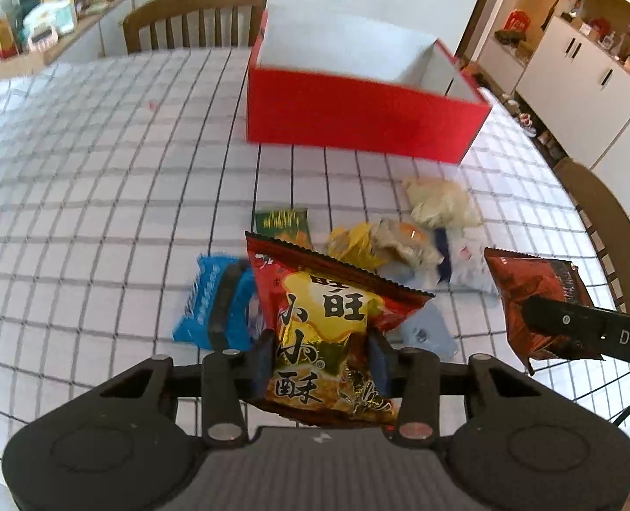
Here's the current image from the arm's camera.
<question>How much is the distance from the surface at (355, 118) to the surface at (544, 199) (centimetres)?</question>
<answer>Just about 32.6 centimeters.</answer>
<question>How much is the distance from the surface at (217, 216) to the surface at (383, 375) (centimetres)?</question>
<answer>Just about 24.9 centimeters.</answer>
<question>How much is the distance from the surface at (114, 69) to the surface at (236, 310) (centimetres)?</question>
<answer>Just about 53.1 centimeters.</answer>
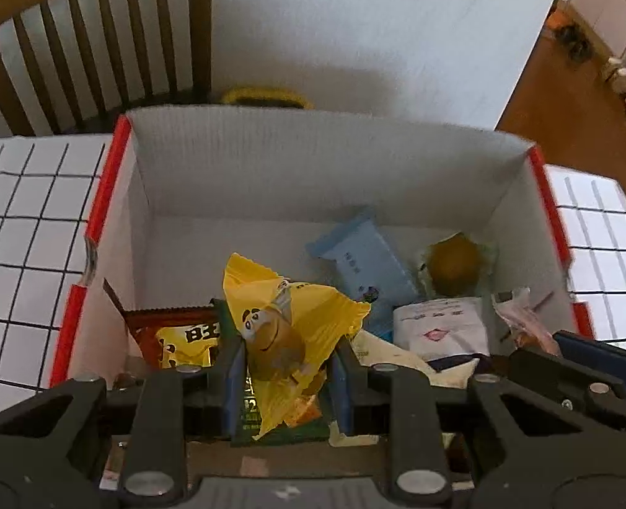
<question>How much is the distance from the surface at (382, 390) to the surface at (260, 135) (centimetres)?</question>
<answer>Just about 22.0 centimeters.</answer>
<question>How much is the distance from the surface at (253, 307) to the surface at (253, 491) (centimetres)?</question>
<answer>Just about 9.3 centimeters.</answer>
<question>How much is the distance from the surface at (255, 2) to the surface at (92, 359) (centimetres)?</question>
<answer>Just about 91.1 centimeters.</answer>
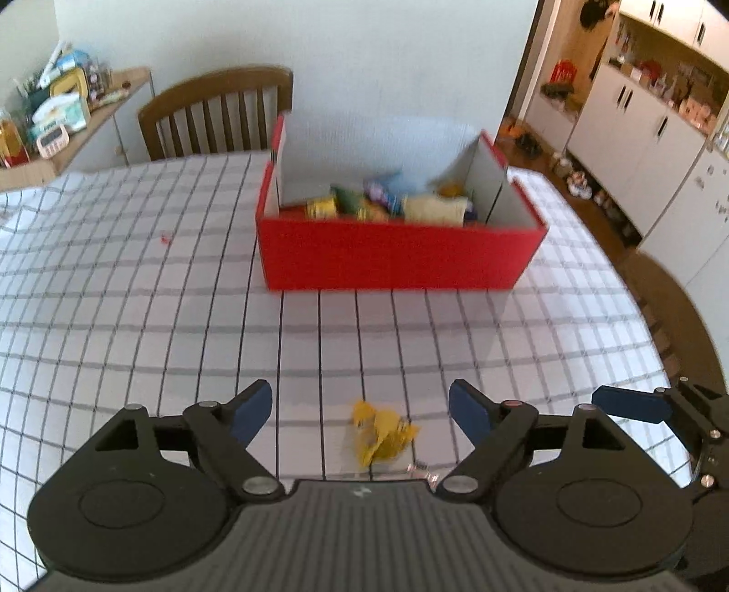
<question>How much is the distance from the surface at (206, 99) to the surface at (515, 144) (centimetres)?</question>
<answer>Just about 240.7 centimeters.</answer>
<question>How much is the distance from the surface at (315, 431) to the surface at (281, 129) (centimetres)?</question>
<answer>Just about 33.0 centimeters.</answer>
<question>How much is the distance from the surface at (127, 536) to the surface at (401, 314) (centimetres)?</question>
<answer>Just about 32.3 centimeters.</answer>
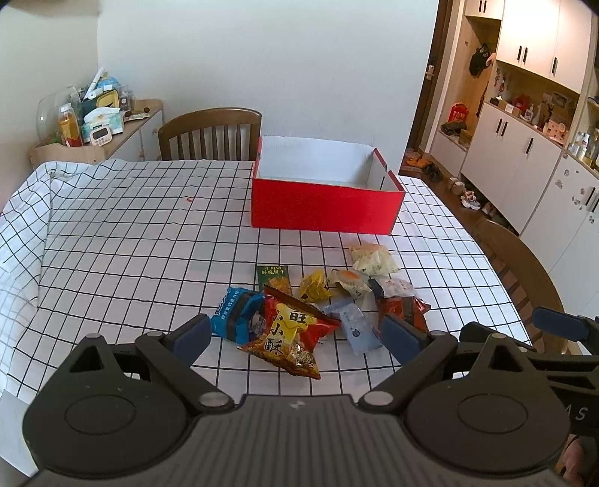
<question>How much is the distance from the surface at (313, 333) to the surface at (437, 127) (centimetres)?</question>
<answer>Just about 325.4 centimeters.</answer>
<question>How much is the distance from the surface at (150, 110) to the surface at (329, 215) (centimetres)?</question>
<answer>Just about 104.0 centimeters.</answer>
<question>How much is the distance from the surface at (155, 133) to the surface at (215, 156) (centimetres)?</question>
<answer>Just about 30.2 centimeters.</answer>
